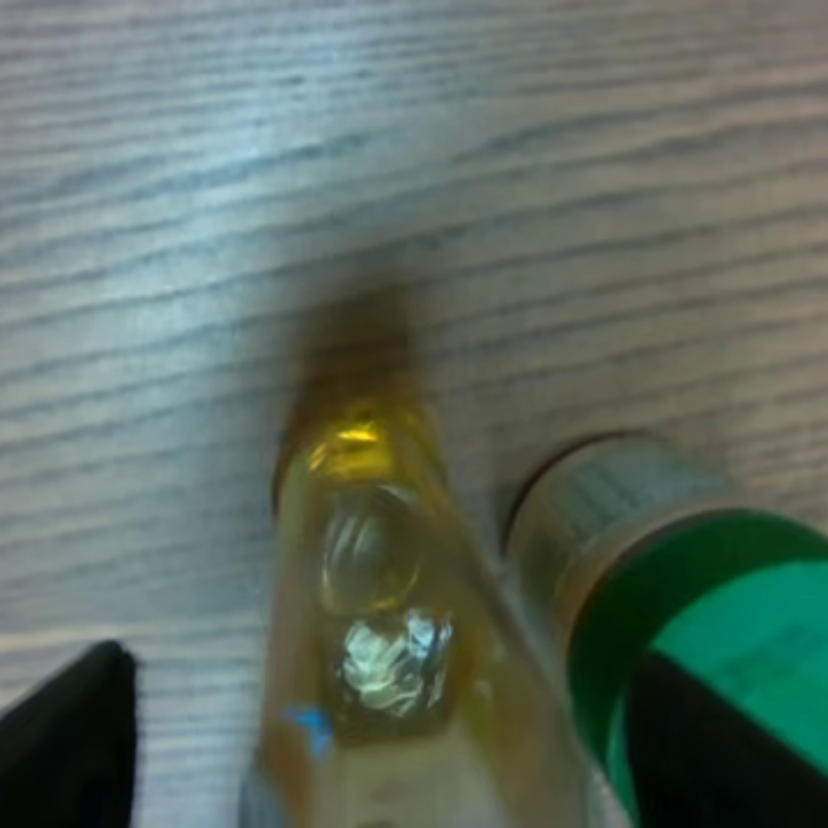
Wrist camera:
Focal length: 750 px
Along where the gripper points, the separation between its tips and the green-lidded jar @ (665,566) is 41 mm.
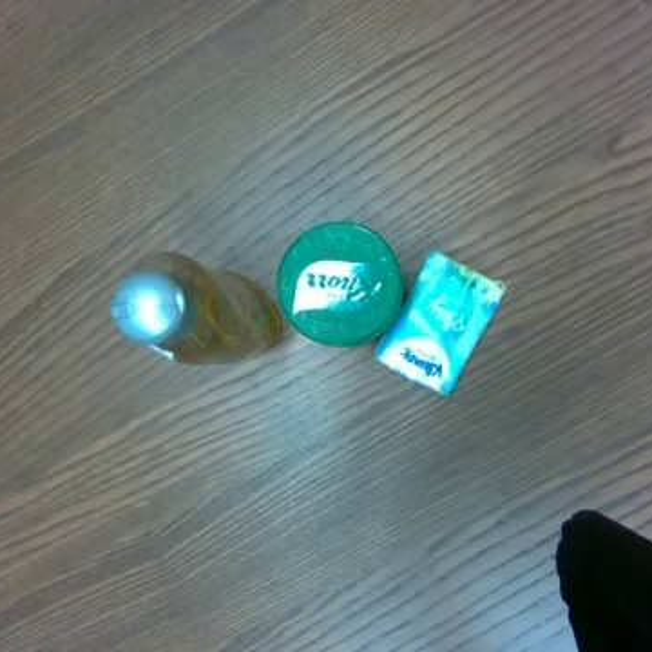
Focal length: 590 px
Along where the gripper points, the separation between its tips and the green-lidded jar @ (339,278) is 210 mm.
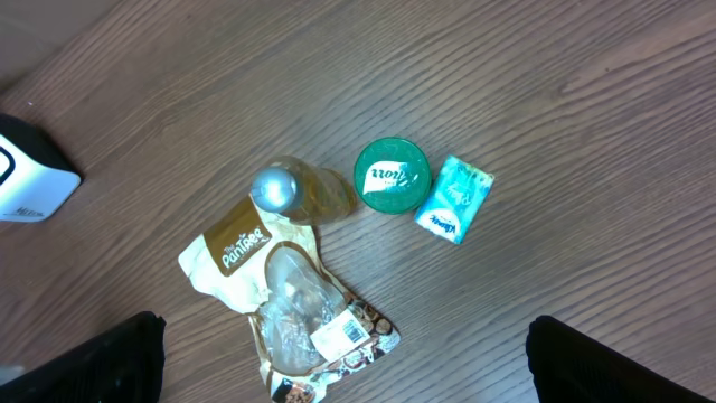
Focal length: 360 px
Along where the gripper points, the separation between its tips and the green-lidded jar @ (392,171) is 210 mm.
